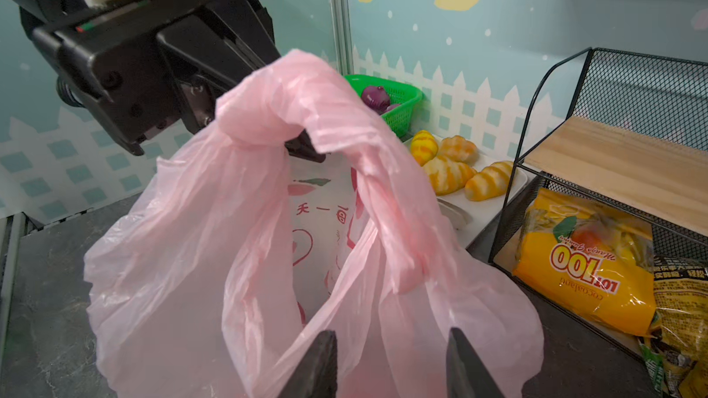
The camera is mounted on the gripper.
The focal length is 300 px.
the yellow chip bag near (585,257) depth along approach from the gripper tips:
19 centimetres
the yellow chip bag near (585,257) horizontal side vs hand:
right
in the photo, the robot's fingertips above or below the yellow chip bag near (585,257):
below
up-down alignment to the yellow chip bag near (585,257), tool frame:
down by 13 centimetres
